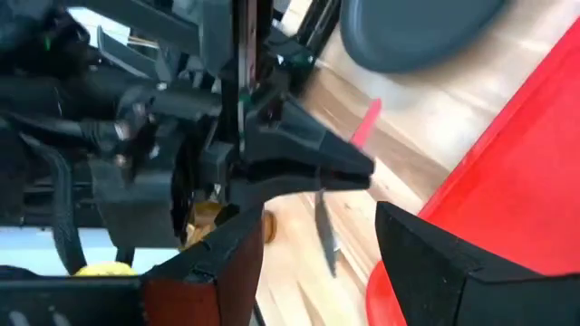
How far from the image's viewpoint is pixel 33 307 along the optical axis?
0.036 metres

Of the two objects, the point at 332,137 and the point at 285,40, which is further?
the point at 285,40

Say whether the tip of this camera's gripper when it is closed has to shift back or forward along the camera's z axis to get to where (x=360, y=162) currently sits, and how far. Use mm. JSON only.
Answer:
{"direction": "forward", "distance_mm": 68}

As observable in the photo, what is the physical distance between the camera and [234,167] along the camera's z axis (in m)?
0.191

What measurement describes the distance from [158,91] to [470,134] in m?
0.299

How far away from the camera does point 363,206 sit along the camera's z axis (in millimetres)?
403

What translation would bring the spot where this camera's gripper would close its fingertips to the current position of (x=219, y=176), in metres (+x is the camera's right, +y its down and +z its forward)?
(-0.056, -0.011, 0.069)

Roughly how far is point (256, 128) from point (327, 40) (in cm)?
41.5

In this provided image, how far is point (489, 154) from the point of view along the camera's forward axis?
28.0cm

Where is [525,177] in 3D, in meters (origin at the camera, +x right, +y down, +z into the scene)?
(0.208, 0.012, 0.264)

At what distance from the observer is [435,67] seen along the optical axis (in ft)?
1.157

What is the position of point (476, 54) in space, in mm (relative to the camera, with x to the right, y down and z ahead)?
(197, -119, 317)

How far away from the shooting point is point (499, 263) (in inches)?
2.48

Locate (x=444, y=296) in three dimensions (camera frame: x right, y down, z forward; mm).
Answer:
(34, 30, 66)

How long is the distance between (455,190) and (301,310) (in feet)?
0.997

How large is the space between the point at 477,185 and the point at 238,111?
252 mm

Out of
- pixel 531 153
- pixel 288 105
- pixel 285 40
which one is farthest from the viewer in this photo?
pixel 285 40

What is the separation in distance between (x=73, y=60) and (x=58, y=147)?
7.8 cm

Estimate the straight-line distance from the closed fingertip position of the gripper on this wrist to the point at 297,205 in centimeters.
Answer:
40.9

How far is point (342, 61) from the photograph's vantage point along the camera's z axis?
0.484m

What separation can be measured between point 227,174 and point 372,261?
0.268m

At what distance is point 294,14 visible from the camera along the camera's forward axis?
613 millimetres

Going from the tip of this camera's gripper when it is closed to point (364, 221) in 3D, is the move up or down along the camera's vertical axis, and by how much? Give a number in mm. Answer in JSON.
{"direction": "down", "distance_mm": 59}

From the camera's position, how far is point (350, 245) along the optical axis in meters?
0.410

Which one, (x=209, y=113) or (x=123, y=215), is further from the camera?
(x=209, y=113)

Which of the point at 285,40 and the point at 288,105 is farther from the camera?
the point at 285,40

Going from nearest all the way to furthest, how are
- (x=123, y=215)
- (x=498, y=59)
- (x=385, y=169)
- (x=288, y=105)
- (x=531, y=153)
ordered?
(x=123, y=215)
(x=288, y=105)
(x=531, y=153)
(x=498, y=59)
(x=385, y=169)
